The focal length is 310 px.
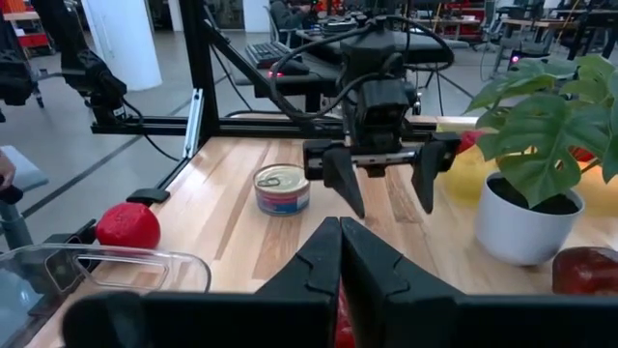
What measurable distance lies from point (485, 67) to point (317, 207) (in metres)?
5.500

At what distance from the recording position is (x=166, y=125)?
2.356 feet

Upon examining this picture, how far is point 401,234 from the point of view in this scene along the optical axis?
0.416m

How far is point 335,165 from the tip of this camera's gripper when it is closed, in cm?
23.5

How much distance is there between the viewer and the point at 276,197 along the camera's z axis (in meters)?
0.436

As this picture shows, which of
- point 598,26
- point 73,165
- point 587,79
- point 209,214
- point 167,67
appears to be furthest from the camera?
point 167,67

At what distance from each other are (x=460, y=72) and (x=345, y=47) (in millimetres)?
5115

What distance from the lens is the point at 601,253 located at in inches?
11.16

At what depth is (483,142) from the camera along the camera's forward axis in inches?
12.05

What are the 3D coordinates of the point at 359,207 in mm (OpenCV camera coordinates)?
(52, 33, 322)

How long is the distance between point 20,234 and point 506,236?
3.605 feet

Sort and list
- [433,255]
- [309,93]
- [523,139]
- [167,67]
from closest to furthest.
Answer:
[523,139], [433,255], [309,93], [167,67]

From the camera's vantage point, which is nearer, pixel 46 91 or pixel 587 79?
pixel 587 79

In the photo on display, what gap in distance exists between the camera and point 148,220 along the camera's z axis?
1.198 ft

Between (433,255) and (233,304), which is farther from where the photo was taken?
(433,255)

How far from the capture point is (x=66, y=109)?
135.73 inches

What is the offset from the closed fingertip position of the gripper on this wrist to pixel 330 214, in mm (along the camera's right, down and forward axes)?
(21, 37, 345)

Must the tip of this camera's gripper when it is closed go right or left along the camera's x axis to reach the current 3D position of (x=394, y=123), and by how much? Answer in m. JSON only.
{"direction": "right", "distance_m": 0.088}

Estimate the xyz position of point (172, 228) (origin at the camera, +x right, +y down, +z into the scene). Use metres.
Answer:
(-0.185, 0.072, 0.425)

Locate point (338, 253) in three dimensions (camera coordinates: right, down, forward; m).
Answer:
(0.007, 0.019, 0.077)

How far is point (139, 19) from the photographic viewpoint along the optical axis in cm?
347.6

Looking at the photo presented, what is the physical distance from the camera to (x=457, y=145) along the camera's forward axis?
357 millimetres

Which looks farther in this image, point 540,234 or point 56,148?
point 56,148

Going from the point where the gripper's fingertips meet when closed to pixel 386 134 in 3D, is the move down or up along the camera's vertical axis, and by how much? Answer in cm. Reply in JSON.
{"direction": "up", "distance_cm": 6.6}

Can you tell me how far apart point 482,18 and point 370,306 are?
251.26 inches

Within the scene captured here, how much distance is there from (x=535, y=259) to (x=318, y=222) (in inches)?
10.10

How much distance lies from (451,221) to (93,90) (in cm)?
74.5
